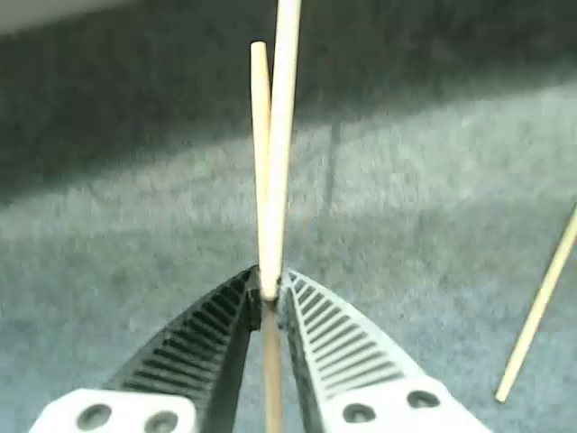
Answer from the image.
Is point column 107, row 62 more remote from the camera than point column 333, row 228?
yes
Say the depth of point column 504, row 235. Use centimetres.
Roughly 20.9 cm from the viewpoint.
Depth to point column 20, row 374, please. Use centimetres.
Maybe 25.2 cm.
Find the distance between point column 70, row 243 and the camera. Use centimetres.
Approximately 25.7 cm.
